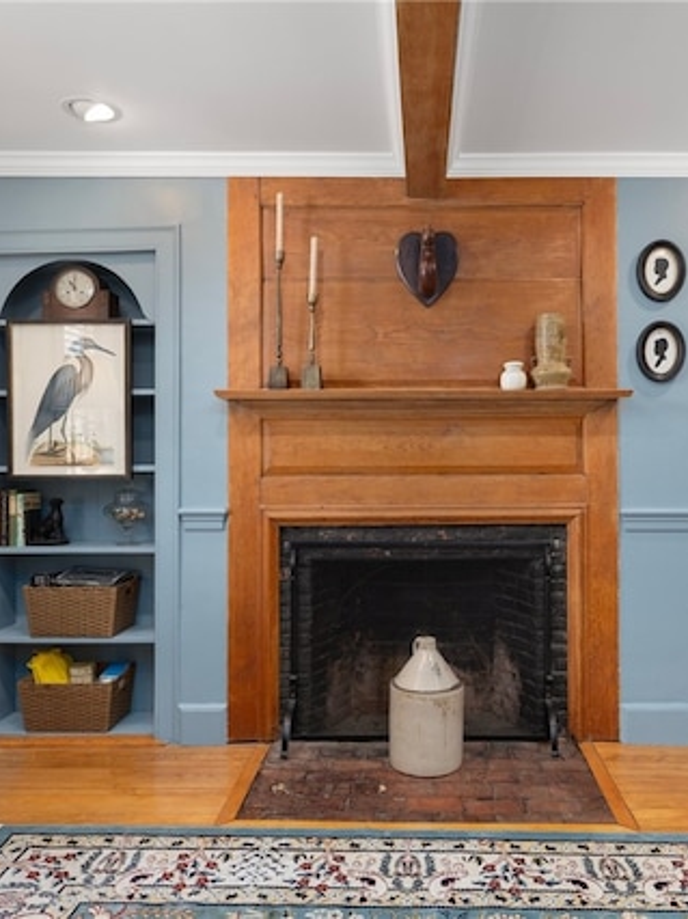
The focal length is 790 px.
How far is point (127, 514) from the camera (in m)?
3.418
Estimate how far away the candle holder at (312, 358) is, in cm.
310.2
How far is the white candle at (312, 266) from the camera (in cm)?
305.3
